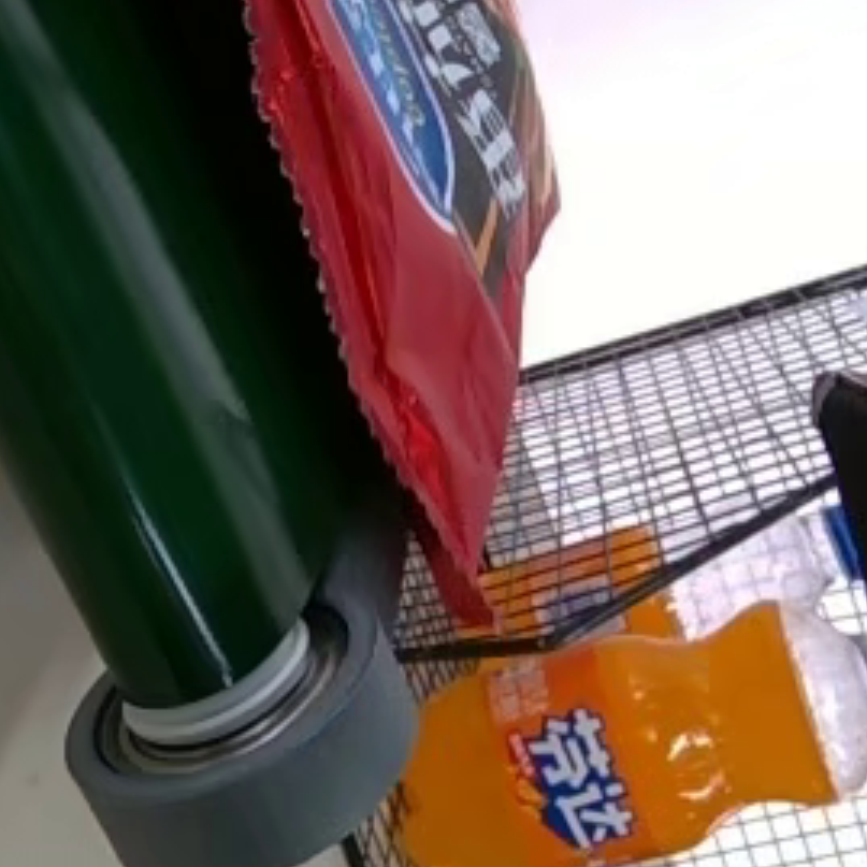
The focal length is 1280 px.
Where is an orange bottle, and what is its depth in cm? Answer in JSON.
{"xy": [601, 752], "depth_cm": 34.9}
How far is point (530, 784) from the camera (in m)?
0.353
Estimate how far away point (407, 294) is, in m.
0.151
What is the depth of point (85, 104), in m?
0.129
